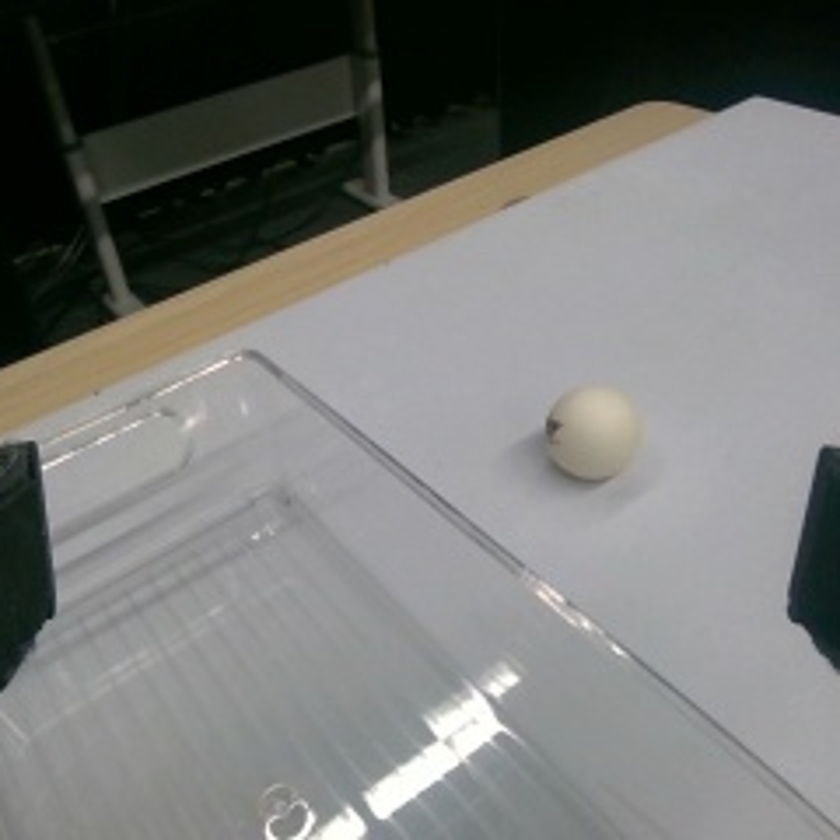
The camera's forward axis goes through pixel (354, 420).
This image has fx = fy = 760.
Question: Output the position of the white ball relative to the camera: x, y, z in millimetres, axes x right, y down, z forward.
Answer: [100, 3, 318]

